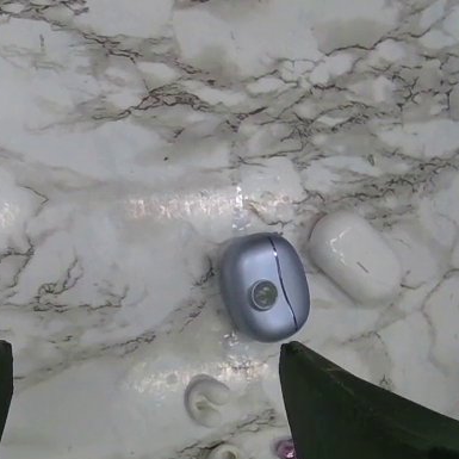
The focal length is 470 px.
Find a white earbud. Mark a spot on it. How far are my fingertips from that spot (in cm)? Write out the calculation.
Where the fingertips would meet: pixel (146, 350), depth: about 14.9 cm
White earbud: pixel (204, 392), depth: about 27.4 cm
Forward = object depth - fingertip depth = 27.4 - 14.9 = 12.5 cm
Right of the fingertips: about 2.9 cm
Down from the fingertips: about 4.1 cm
Straight-line distance = sqrt(forward^2 + right^2 + down^2) = sqrt(12.5^2 + 2.9^2 + 4.1^2) = 13.5 cm
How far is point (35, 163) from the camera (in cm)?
24.5
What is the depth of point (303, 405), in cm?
12.4
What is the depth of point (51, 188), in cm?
24.8
